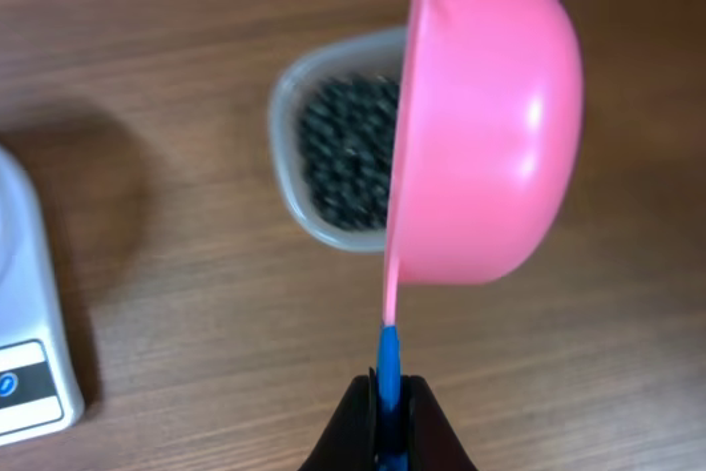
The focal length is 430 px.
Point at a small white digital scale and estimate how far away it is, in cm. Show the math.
Pixel: (27, 403)
Endpoints: (26, 174), (26, 438)
Size in pixels = 438 - 174 = 264 px
Physical size ≈ 17.2 cm
Depth = focal length · physical size / size in pixels = 430 · 17.2 / 264 = 28.0 cm
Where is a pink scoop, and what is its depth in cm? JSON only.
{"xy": [491, 87], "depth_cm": 8.3}
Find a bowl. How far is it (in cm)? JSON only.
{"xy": [366, 55], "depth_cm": 24.6}
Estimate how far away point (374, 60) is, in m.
0.252
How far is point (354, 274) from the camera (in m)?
0.309
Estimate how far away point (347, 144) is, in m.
0.258
